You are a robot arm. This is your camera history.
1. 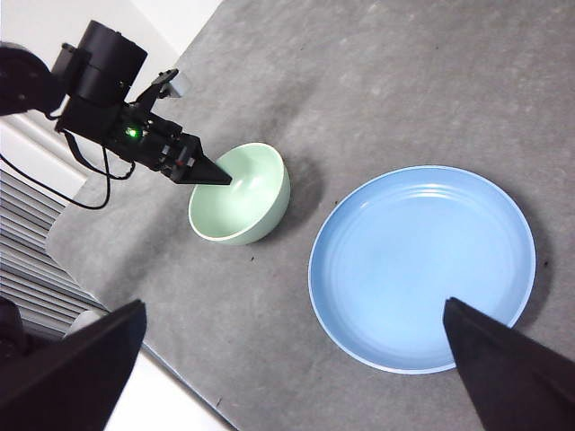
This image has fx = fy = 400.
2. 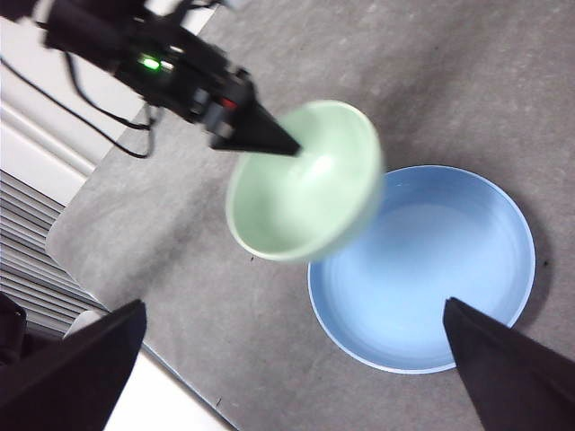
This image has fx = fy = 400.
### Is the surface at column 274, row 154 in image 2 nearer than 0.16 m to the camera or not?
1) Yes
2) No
2

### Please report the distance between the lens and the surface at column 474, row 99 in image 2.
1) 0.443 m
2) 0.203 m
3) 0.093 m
1

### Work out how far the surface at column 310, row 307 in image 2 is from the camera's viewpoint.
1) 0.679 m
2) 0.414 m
2

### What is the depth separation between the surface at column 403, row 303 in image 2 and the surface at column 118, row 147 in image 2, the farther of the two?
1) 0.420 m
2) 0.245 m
1

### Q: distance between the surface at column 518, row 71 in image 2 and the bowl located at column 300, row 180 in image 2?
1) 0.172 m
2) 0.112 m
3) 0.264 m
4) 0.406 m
3

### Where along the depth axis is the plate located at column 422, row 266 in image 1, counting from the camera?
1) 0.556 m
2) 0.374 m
2

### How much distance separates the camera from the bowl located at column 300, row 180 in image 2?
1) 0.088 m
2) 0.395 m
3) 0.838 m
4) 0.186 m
2

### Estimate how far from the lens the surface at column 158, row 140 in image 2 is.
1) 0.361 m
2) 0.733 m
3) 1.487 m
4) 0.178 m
2

